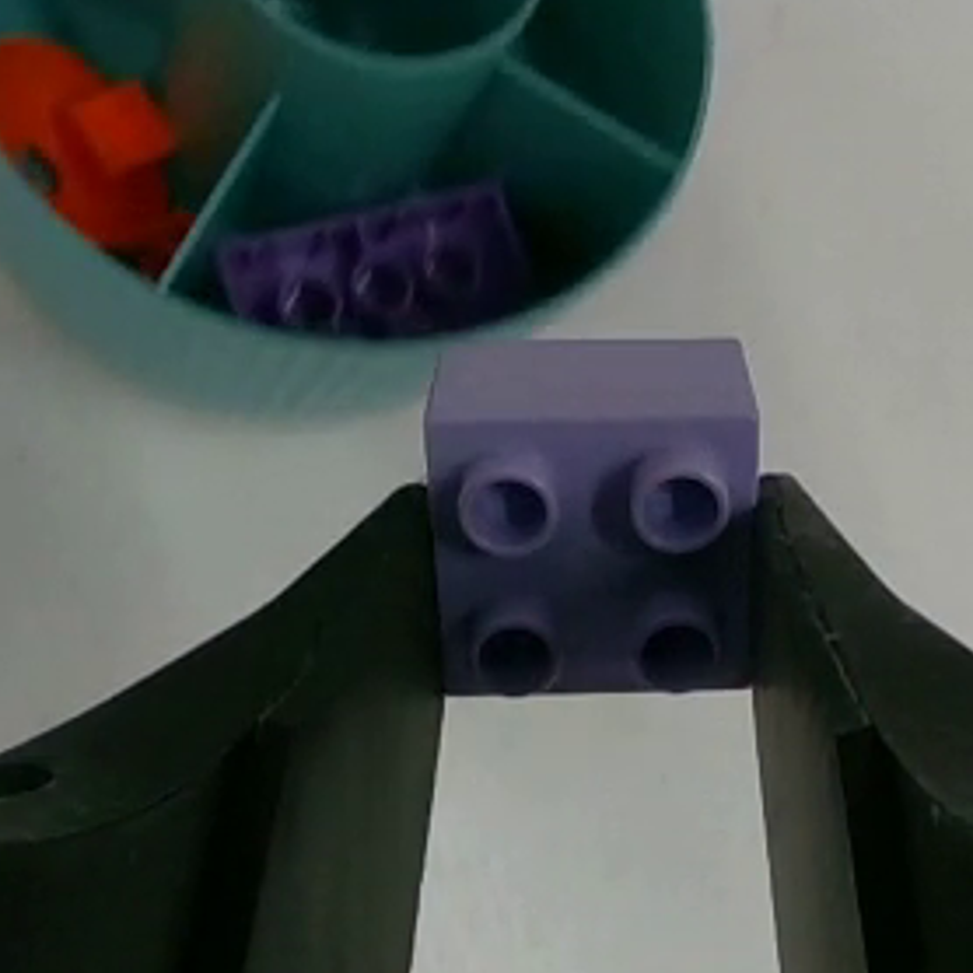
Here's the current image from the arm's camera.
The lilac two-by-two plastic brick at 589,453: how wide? 3.0 cm or so.
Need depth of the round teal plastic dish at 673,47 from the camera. The depth is 29.6 cm.
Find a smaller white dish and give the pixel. This photo doesn't show any smaller white dish.
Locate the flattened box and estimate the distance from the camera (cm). I don't see the flattened box anywhere in the frame.
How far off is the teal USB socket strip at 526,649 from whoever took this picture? I don't see any teal USB socket strip in this image.
